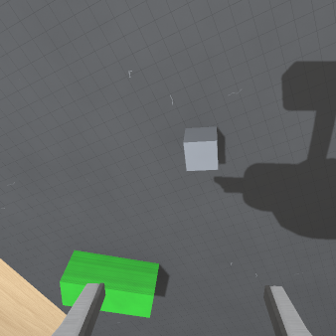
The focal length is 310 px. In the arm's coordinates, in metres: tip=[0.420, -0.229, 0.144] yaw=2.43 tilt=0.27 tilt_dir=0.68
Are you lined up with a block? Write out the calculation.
Block: pixel (201, 148)
Where the gripper would land: (199, 107)
Offset right in the image: about 0.004 m
Offset up in the image: about -0.024 m
Image right, in the arm's axes = (cos(yaw), sin(yaw)) = (cos(2.43), sin(2.43)) = (-0.757, 0.653)
Image up, in the arm's axes = (-sin(yaw), cos(yaw)) = (-0.653, -0.757)
Move = offset right * image right + offset up * image up = 0.004 * (-0.757, 0.653) + (-0.024) * (-0.653, -0.757) = (0.013, 0.021) m
New position = tip + move = (0.420, -0.229) + (0.013, 0.021) = (0.433, -0.208) m
Distance to move = sqrt(0.013^2 + 0.021^2) = 0.025 m
Lined up (within 0.02 m)? 0.025 >= 0.02, so no
